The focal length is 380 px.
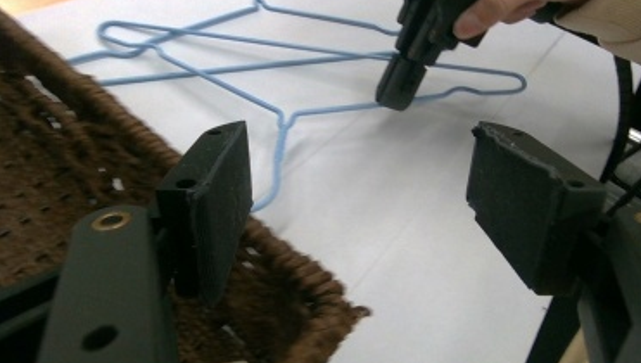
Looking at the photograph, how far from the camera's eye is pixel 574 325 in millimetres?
242

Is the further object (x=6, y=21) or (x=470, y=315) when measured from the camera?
(x=470, y=315)

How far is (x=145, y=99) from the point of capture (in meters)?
0.312

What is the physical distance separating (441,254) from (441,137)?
4.68 inches

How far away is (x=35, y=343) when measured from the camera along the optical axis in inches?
2.59

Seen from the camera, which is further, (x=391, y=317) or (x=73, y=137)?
(x=391, y=317)

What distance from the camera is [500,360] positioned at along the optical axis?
22.3 cm

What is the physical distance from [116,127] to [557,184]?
15.4 centimetres

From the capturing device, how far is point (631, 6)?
24.9 centimetres

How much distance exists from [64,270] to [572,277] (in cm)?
10.1

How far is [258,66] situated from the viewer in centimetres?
35.6

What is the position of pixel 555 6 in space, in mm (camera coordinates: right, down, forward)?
(175, -131, 270)

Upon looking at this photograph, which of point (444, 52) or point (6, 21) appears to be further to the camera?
point (444, 52)

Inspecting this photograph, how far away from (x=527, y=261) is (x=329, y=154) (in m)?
0.226

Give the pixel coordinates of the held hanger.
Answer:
[334,109]

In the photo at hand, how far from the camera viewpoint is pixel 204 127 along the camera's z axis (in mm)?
304

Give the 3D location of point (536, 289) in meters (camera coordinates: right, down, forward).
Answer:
(0.050, 0.025, 0.084)

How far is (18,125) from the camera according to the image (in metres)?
0.273
